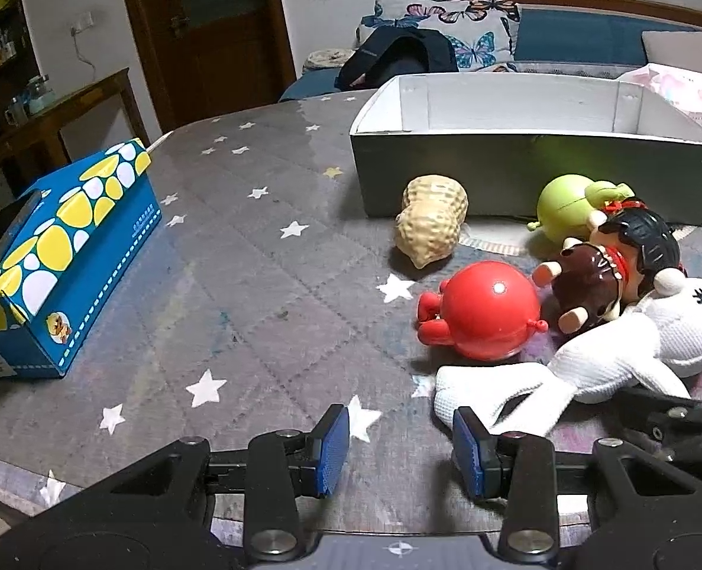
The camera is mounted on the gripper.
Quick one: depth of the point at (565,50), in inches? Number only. 64.0
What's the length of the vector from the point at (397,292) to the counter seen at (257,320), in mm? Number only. 91
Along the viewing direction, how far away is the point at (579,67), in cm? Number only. 163.5
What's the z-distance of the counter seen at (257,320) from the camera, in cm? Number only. 27.9
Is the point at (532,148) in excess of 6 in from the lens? yes
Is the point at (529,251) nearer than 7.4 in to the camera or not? no
